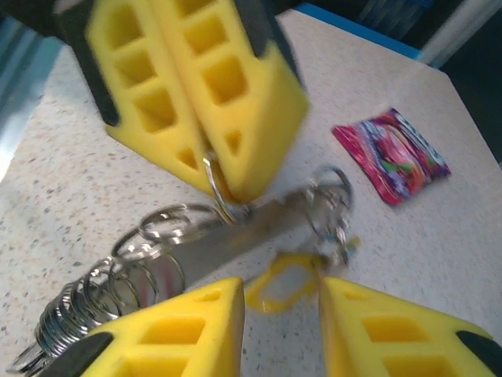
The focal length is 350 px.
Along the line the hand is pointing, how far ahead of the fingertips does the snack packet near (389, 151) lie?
35.2 cm.
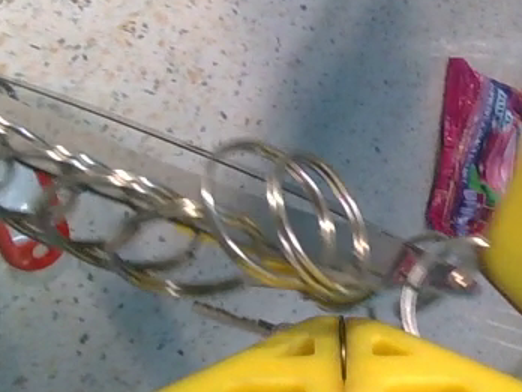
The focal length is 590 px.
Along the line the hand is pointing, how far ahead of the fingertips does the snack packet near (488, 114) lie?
31.1 cm.
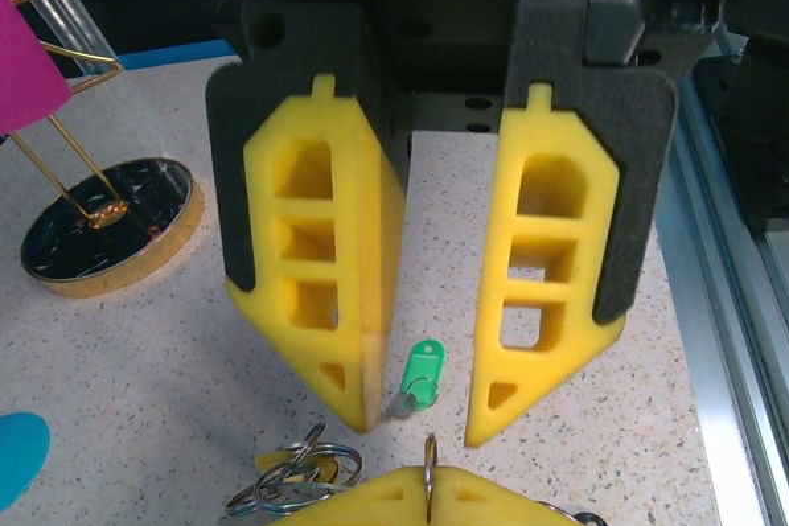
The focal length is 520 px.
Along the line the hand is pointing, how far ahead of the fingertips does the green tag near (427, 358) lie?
19.3 cm.
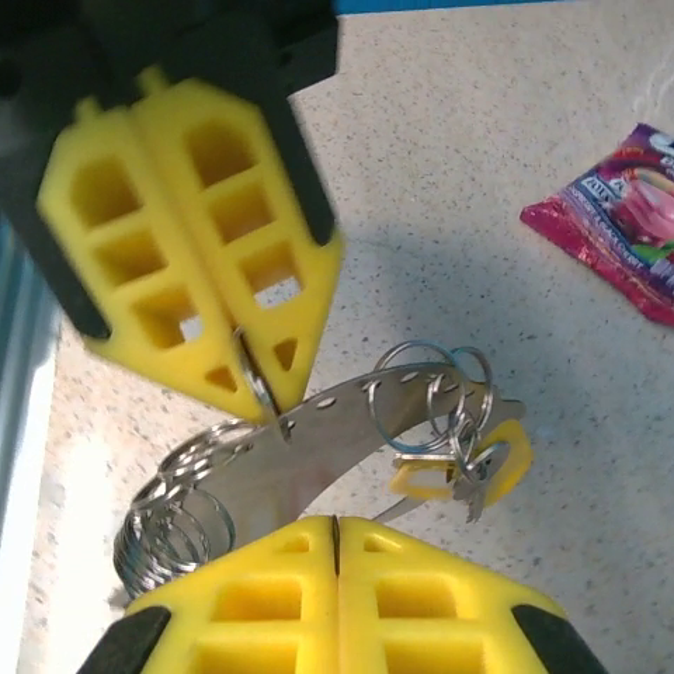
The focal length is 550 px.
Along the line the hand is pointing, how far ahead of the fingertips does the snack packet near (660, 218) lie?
29.8 cm.
